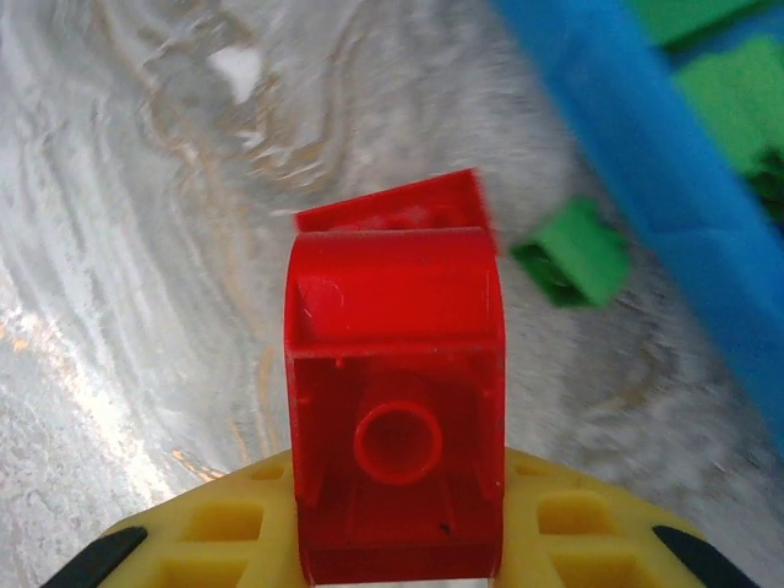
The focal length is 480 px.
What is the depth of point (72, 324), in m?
0.169
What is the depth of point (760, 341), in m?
0.149
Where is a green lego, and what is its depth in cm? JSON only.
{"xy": [576, 257], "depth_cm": 15.8}
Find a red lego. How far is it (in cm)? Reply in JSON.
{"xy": [396, 311], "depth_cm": 6.9}
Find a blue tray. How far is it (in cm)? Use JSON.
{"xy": [687, 205], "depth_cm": 14.4}
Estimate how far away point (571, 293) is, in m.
0.176
